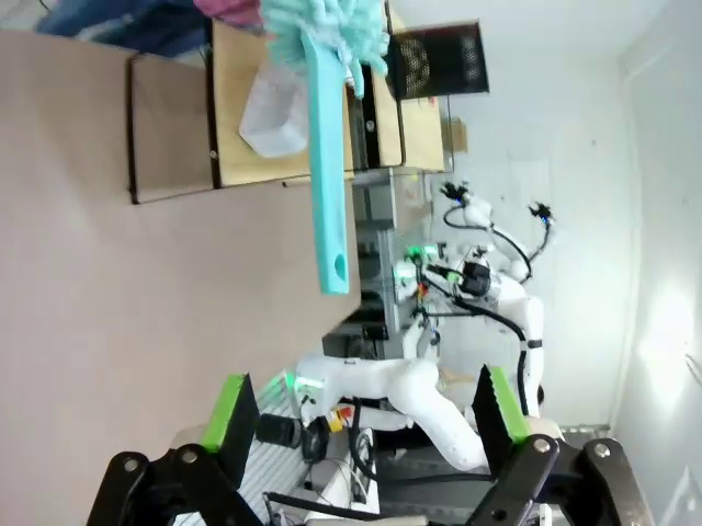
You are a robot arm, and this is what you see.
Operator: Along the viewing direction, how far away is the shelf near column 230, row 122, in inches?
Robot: 16.0 in
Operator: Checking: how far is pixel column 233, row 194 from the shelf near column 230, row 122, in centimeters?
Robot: 26.0 cm
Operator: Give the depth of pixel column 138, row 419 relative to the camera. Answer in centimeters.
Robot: 45.4 cm
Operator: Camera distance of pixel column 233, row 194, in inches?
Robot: 25.7 in
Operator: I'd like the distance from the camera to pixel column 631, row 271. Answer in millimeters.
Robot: 2980 mm
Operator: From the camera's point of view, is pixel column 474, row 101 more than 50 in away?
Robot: yes
